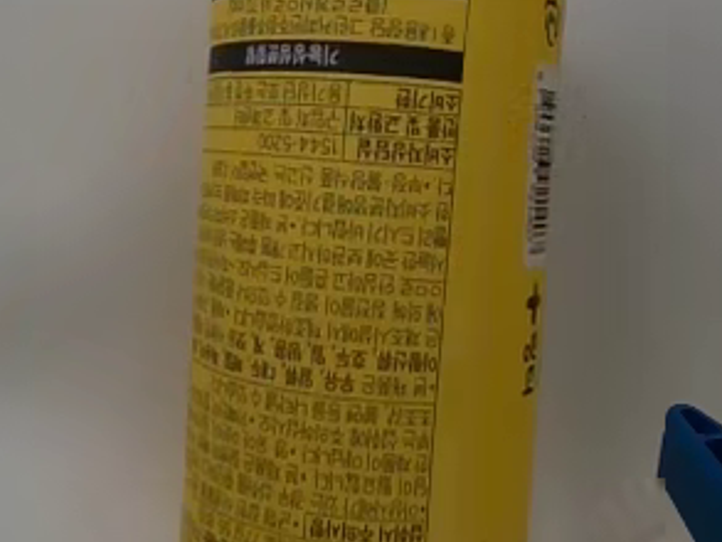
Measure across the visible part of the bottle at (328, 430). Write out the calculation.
True span ≈ 5.9 cm
Edges: (188, 422), (532, 443)
Span in the image = √((532 - 188)² + (443 - 422)²) = 345 px
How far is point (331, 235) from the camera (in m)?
0.149
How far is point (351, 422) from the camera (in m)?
0.149
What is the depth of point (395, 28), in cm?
14.8
